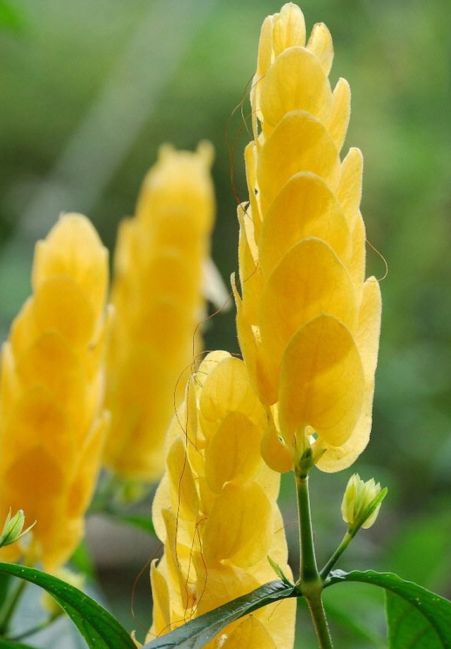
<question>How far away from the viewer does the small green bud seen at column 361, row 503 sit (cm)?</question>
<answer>28.4 cm</answer>
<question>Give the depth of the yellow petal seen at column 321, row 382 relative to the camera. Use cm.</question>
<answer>26.3 cm</answer>
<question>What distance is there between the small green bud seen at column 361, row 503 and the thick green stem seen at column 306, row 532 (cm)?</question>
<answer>2.6 cm</answer>
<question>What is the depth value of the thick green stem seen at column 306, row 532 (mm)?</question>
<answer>262 mm</answer>
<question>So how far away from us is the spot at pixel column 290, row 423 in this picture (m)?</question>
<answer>0.264 m</answer>
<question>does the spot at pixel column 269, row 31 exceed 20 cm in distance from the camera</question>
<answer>yes</answer>
